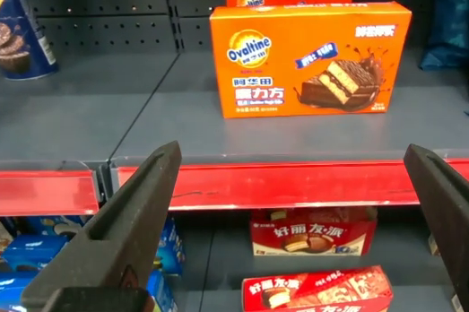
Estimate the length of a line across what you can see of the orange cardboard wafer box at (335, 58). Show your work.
Real size ≈ 18.2 cm
Endpoints: (216, 63), (400, 56)
Apparent size = √((400 − 216)² + (63 − 56)²) = 184 px
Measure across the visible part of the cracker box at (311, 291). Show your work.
Real size ≈ 25.2 cm
Endpoints: (242, 291), (392, 291)
Apparent size = 392 − 242 = 150 px
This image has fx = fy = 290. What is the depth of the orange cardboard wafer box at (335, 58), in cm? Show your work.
Distance from the camera = focal length × real size ÷ apparent size = 290 × 18.2 ÷ 184 = 28.7 cm
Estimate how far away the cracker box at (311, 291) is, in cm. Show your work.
Distance from the camera = focal length × real size ÷ apparent size = 290 × 25.2 ÷ 150 = 48.7 cm
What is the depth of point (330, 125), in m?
0.309
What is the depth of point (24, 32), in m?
0.384
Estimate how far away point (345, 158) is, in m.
0.270
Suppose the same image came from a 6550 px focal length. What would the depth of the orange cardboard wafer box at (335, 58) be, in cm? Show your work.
Distance from the camera = focal length × real size ÷ apparent size = 6550 × 18.2 ÷ 184 = 647.9 cm
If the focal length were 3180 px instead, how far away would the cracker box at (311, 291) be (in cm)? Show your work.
Distance from the camera = focal length × real size ÷ apparent size = 3180 × 25.2 ÷ 150 = 534.2 cm
